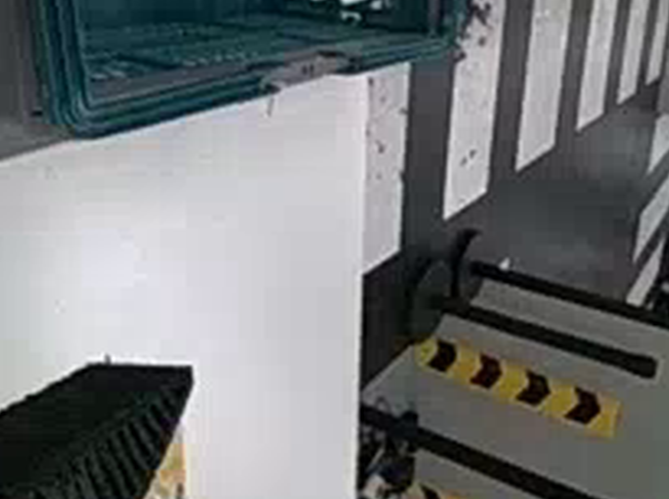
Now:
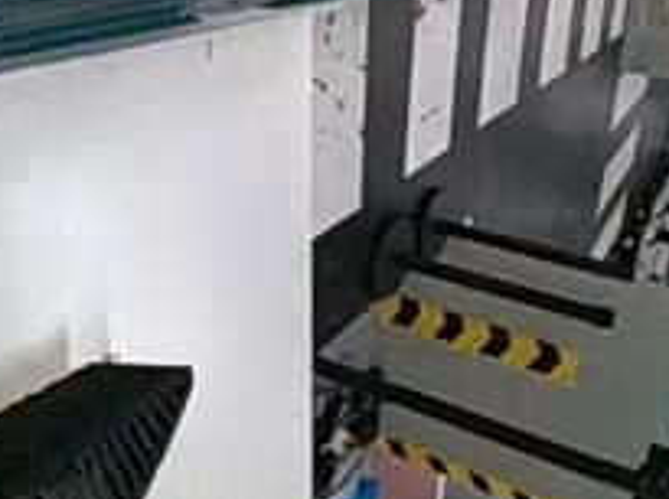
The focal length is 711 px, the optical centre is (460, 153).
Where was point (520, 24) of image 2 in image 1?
[558, 67]
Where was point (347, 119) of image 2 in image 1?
[388, 161]
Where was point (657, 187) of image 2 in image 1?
out of view
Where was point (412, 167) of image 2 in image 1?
[451, 210]
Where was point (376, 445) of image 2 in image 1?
[411, 493]
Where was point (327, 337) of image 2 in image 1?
[365, 381]
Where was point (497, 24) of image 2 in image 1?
[536, 67]
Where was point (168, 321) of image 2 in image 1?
[223, 374]
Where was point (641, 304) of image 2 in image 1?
out of view
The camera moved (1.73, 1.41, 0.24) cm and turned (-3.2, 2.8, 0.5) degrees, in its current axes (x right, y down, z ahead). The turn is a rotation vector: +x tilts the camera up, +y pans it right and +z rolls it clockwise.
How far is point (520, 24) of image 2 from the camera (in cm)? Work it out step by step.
In image 1: (558, 67)
Lens distortion: small
Without the rotation = (558, 67) rotated by (3.2, -2.8, -0.5) degrees = (523, 26)
Parallax in x = 523 − 520 = 3 px, too small to triangulate
Estimated depth ≈ 366.2 cm
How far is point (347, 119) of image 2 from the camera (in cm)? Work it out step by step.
In image 1: (388, 161)
Lens distortion: small
Without the rotation = (388, 161) rotated by (3.2, -2.8, -0.5) degrees = (353, 122)
Parallax in x = 353 − 347 = 6 px, too small to triangulate
Estimated depth ≈ 225.3 cm
